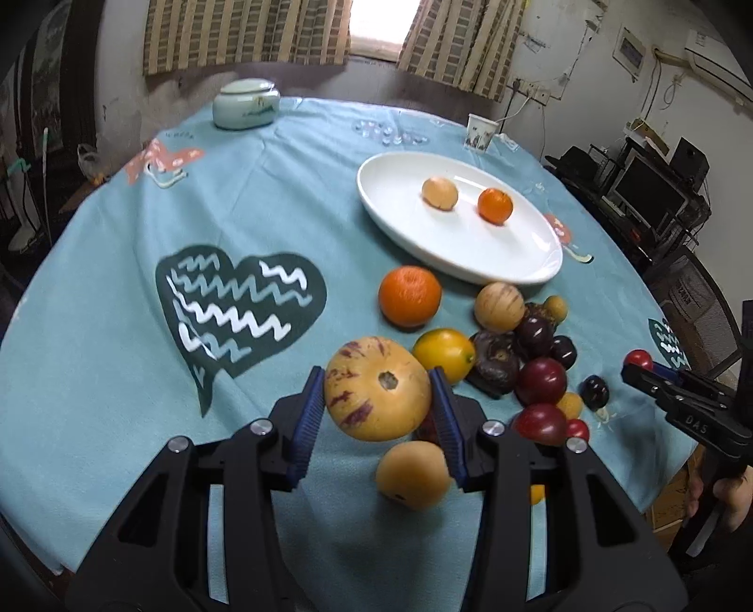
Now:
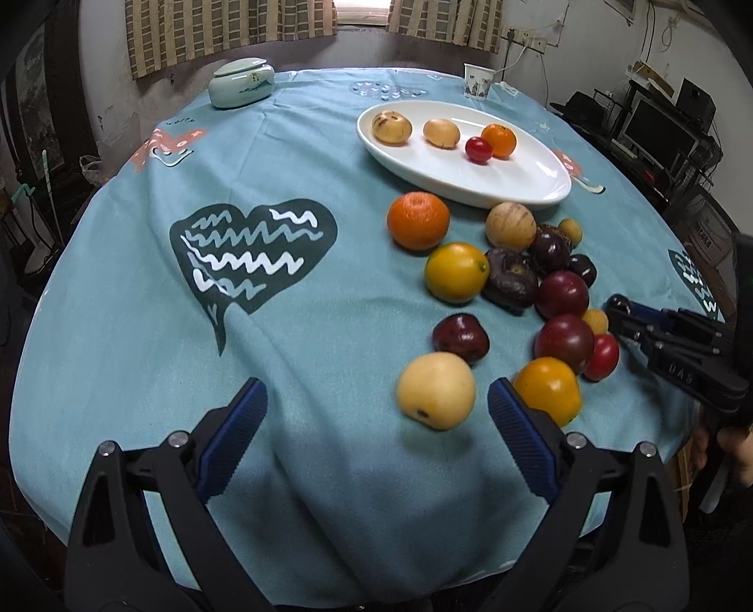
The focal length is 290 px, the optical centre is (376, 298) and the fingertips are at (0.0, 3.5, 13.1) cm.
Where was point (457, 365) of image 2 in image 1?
[434, 454]
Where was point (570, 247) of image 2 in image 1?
[554, 327]
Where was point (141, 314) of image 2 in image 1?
[121, 349]
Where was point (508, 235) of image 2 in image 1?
[496, 318]
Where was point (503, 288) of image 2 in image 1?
[486, 375]
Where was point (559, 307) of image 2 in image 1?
[538, 394]
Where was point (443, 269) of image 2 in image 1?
[431, 356]
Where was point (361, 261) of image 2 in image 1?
[349, 334]
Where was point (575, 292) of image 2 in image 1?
[554, 381]
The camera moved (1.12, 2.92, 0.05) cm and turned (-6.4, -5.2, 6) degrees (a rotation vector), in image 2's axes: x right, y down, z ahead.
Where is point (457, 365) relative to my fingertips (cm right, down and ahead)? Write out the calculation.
In image 1: (434, 454)
Lens distortion: too large to triangulate
Estimated depth ≈ 13.1 cm
Right of the camera ≈ 3.9 cm
Down from the camera ≈ 3.1 cm
Offset = (right, down, depth) - fingertips = (3.9, 3.1, 13.1) - (0.0, 3.5, 13.1) = (3.9, -0.4, 0.0) cm
Would the fingertips close on that exact spot? maybe
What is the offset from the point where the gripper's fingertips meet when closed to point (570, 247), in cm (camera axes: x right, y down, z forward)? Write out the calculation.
In image 1: (554, 327)
Lens distortion: too large to triangulate
Estimated depth ≈ 20.9 cm
Right of the camera ≈ 17.0 cm
Down from the camera ≈ -4.5 cm
Offset = (right, down, depth) - fingertips = (17.0, -4.5, 20.9) - (0.0, 3.5, 13.1) = (17.0, -8.0, 7.8) cm
Would the fingertips close on that exact spot? no
